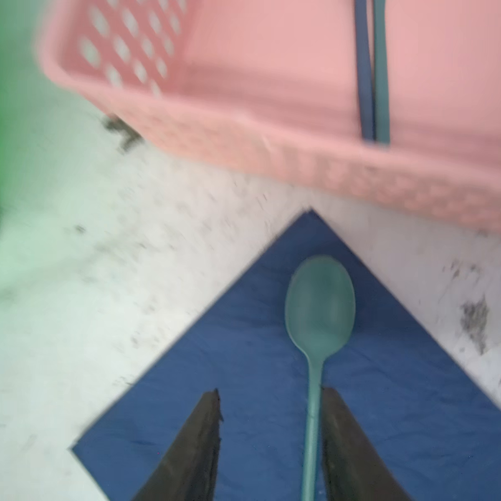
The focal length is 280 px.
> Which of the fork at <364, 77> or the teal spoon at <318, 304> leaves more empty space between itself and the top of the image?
the teal spoon
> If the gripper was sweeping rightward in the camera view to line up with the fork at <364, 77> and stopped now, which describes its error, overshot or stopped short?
stopped short
